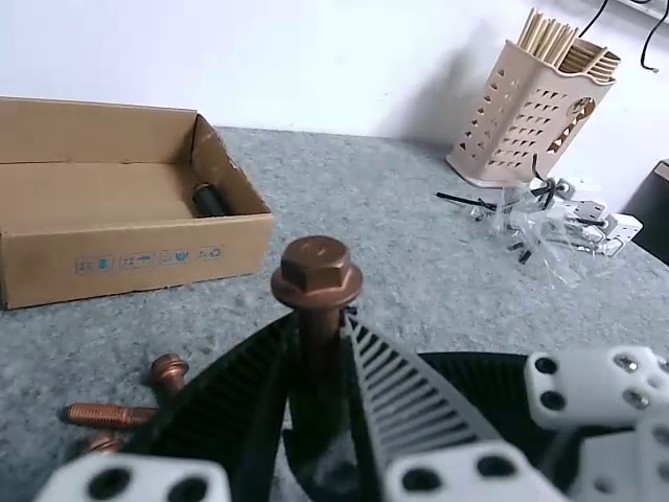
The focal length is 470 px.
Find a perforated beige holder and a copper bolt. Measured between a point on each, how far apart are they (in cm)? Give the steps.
Perforated beige holder: pixel (527, 104), depth ≈ 55.7 cm
Copper bolt: pixel (317, 274), depth ≈ 10.6 cm
Offset across the image ≈ 29.0 cm
Depth offset = 55.7 − 10.6 = 45.1 cm
Total distance = √(offset across the image² + depth offset²) = √(29.0² + 45.1²) = 53.6 cm
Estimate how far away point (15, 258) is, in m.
0.230
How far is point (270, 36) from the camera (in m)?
0.463
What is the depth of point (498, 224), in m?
0.520
